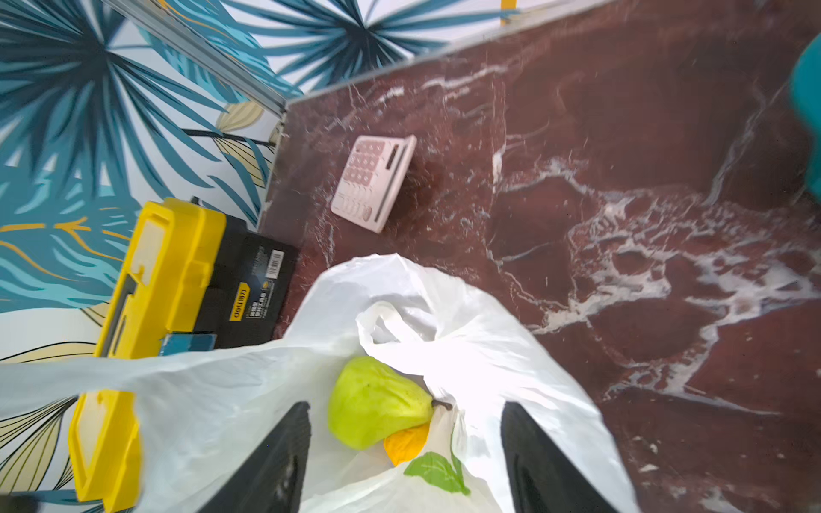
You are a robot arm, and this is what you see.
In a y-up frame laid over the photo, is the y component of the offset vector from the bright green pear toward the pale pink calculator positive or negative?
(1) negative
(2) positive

2

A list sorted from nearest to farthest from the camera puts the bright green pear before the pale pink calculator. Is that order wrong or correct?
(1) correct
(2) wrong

1

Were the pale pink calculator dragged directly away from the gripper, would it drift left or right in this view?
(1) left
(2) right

1

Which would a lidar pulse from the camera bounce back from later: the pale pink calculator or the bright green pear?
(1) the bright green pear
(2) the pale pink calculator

2

